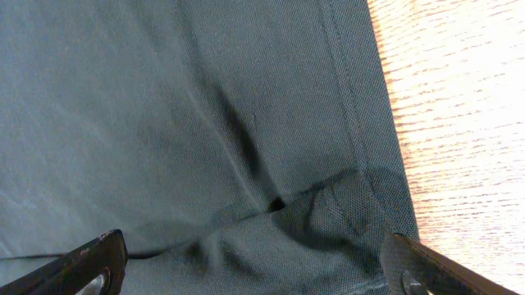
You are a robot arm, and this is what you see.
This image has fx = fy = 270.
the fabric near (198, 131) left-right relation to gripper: Left.
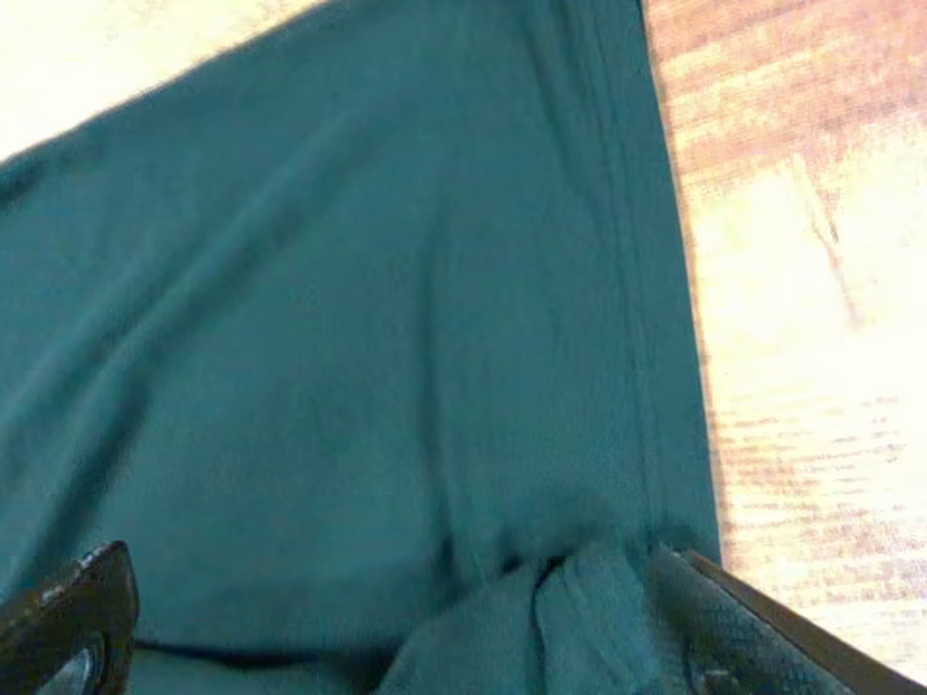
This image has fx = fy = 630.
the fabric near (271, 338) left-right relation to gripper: Left.
